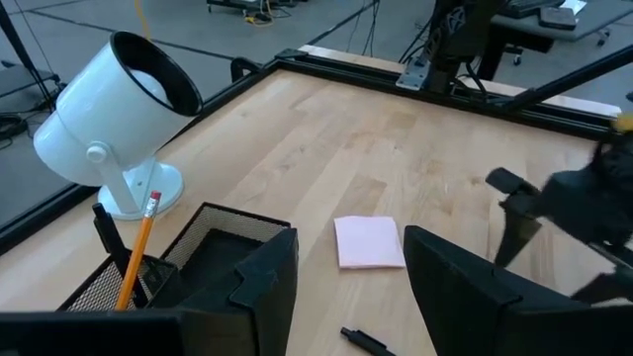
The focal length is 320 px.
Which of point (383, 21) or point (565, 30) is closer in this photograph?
point (565, 30)

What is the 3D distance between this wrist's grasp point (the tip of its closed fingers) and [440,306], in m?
0.04

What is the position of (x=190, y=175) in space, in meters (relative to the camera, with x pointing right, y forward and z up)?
(-0.188, 0.466, 0.008)

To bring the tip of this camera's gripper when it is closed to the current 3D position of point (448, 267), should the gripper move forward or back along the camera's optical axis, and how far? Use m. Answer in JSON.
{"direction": "back", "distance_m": 0.035}

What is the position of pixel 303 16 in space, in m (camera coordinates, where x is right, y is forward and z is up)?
(-0.209, 4.175, 2.163)

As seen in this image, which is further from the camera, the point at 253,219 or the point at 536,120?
the point at 536,120

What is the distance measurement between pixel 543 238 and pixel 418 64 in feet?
1.55

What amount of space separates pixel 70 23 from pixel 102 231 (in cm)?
478.9

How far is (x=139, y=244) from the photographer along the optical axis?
227 mm

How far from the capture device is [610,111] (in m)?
0.63

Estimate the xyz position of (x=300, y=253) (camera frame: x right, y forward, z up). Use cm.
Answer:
(-2.2, 36.8, -8.3)

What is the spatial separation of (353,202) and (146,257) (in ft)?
0.87

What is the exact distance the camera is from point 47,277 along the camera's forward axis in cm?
33.4

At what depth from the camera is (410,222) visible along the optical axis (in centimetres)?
40.9

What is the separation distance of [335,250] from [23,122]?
2.86m

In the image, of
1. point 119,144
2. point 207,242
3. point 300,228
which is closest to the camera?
point 119,144

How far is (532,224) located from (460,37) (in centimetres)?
37.4

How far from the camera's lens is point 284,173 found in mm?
474

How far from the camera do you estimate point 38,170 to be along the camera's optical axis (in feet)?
6.17

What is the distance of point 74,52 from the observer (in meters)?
3.04

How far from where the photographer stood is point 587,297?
267mm

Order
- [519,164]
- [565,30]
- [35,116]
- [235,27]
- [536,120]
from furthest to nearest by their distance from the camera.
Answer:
[235,27] > [35,116] > [565,30] > [536,120] > [519,164]

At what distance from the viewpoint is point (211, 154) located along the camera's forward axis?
505mm

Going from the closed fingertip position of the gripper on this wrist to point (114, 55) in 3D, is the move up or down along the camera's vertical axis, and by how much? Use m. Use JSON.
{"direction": "up", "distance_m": 0.134}

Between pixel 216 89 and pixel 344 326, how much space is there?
8.658ft

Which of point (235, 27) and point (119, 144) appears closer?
point (119, 144)

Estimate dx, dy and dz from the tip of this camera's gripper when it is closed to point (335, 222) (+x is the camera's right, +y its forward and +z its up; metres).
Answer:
(0.011, 0.288, -0.033)
